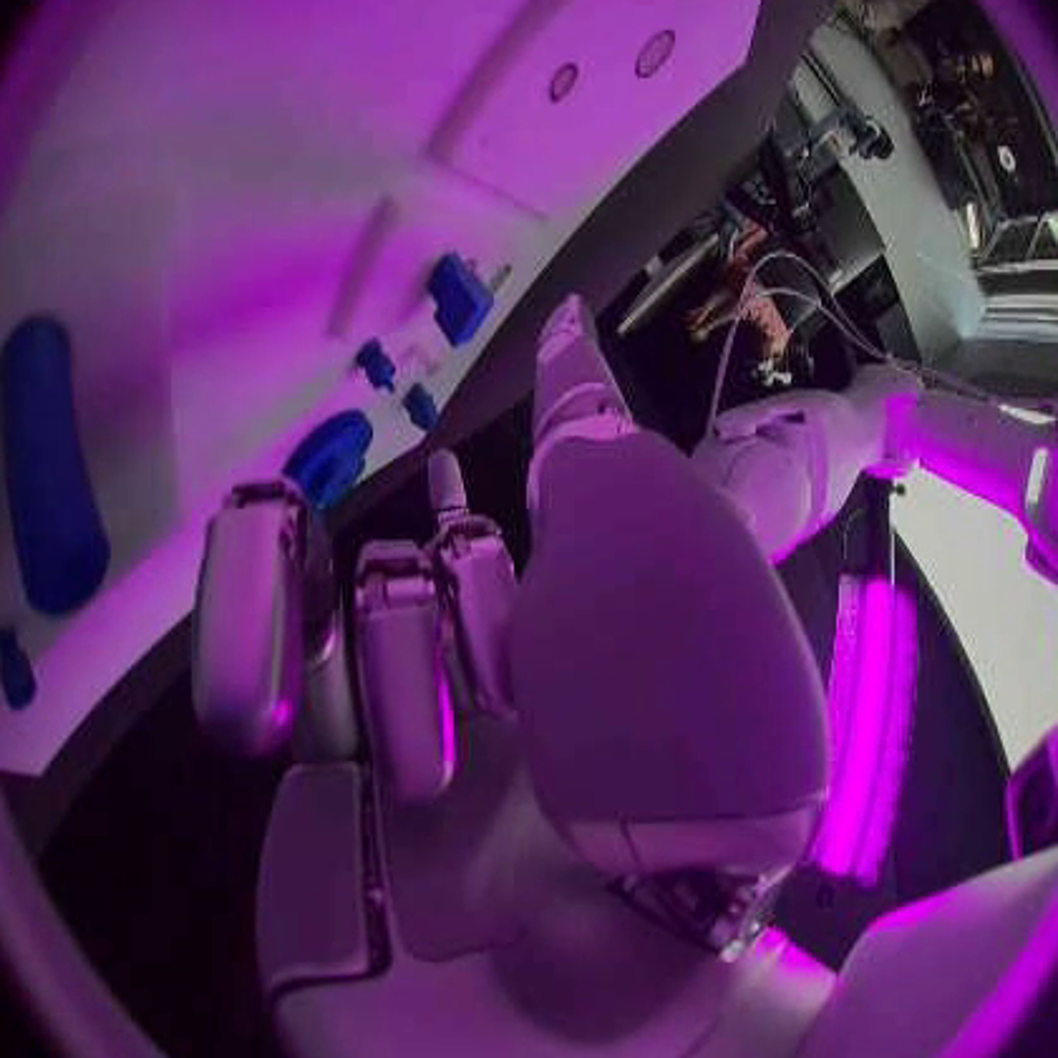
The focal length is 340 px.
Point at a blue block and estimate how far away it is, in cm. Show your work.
Position in the image: (464, 301)
Opposite edges: (436, 317), (475, 278)
Span in the image = sqrt((475 - 436)**2 + (317 - 278)**2) = 55 px
Actual span ~ 2.1 cm
Distance = focal length * actual span / span in the image = 340 * 2.1 / 55 = 13.0 cm
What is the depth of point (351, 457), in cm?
17.9
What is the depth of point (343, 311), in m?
0.11
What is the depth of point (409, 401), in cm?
23.0
